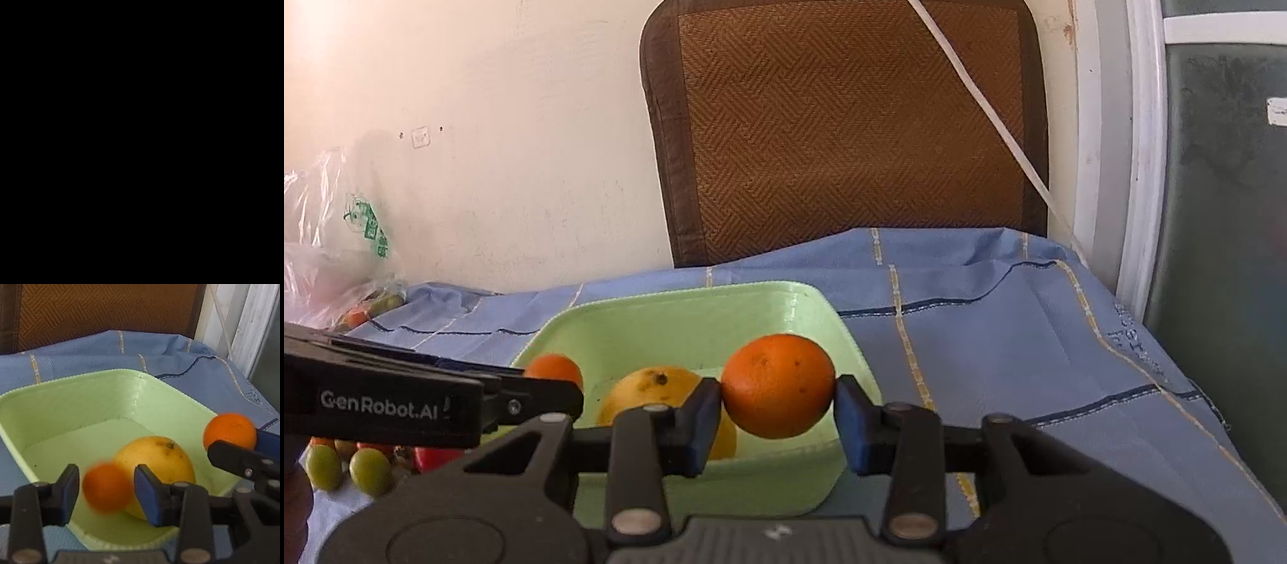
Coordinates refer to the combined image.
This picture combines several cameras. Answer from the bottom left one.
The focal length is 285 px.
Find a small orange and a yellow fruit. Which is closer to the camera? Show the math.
Small orange: at (107, 486), depth ≈ 14.7 cm
Yellow fruit: at (161, 459), depth ≈ 18.6 cm
Compare the depths: 14.7 < 18.6
Closer to the camera: small orange
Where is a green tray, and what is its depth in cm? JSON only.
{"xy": [65, 395], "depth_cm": 27.7}
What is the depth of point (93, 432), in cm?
29.5
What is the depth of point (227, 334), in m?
0.567
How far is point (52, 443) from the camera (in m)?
0.269
